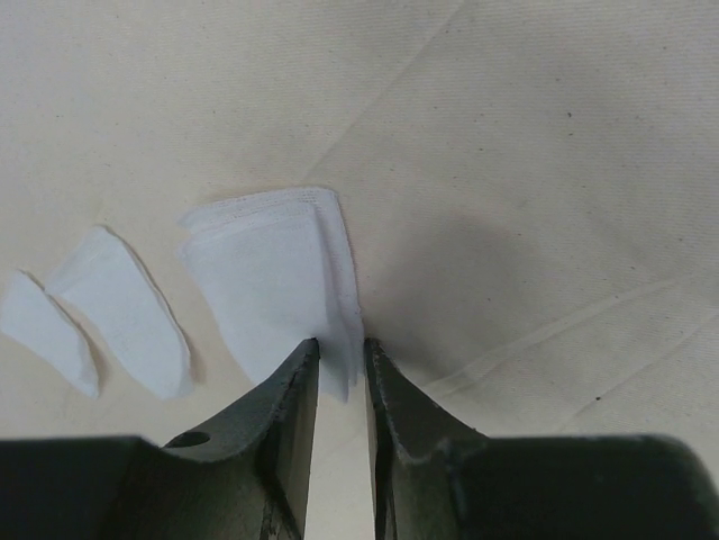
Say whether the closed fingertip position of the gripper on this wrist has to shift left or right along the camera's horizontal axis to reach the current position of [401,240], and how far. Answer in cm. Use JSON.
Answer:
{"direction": "right", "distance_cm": 1.8}

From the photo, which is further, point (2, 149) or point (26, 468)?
point (2, 149)

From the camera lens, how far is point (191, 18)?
0.120m

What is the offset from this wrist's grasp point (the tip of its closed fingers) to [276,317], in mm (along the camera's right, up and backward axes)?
(-24, 9, -9)

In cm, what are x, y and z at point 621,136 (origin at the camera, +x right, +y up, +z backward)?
(5.5, 2.9, -9.3)

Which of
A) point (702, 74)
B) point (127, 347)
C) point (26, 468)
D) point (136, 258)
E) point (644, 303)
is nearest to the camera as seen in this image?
point (26, 468)

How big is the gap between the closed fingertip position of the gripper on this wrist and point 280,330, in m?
0.026

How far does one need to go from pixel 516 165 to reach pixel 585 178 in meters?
0.016

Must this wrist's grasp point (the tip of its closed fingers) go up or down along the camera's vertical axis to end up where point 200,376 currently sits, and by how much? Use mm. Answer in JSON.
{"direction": "down", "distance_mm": 21}

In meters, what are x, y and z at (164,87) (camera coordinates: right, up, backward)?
(-0.062, 0.057, -0.133)

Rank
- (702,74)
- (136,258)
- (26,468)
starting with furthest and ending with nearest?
(136,258)
(702,74)
(26,468)

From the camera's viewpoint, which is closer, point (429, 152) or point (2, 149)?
point (429, 152)

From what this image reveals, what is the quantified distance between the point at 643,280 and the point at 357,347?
0.281 feet

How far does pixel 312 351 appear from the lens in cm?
13.4

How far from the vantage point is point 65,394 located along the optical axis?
25.4 centimetres

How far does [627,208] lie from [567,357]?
44 millimetres

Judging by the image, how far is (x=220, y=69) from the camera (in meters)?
0.123

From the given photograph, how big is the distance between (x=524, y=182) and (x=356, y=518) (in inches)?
6.47

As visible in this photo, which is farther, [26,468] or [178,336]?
[178,336]

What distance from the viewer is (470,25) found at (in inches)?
3.73

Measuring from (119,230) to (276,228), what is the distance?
0.244ft

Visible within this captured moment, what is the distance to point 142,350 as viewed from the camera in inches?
7.62

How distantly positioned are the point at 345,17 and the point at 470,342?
0.093m

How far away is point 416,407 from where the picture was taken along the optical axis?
8.9 centimetres

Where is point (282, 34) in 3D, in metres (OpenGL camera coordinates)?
(-0.022, 0.061, -0.112)

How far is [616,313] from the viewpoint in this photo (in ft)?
0.361

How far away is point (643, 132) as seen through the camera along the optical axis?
9.1 cm
